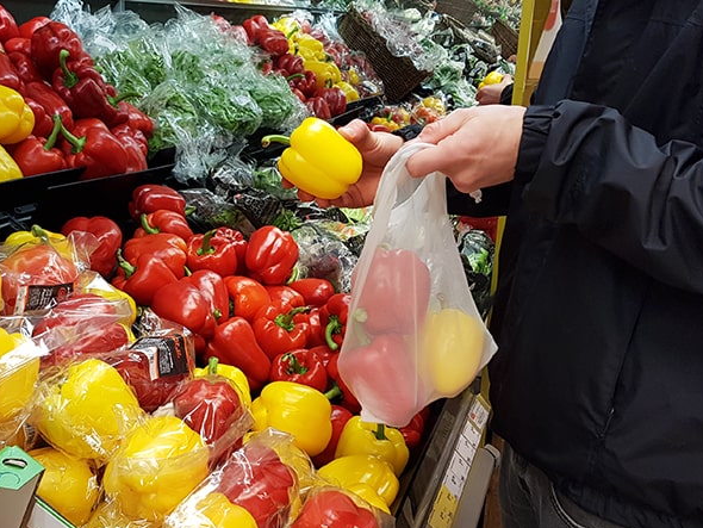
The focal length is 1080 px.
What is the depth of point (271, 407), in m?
1.18
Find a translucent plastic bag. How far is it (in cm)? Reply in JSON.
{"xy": [411, 304], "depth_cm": 97.5}
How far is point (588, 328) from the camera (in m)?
0.90
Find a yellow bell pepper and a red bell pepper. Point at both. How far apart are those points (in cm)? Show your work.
Yellow bell pepper: pixel (87, 410), depth ≈ 94.5 cm
Red bell pepper: pixel (260, 486), depth ≈ 92.8 cm
Offset across the image ≈ 16.4 cm
Depth offset = 94.5 − 92.8 = 1.7 cm
Straight-line distance = √(offset across the image² + depth offset²) = √(16.4² + 1.7²) = 16.5 cm
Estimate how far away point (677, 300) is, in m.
0.86
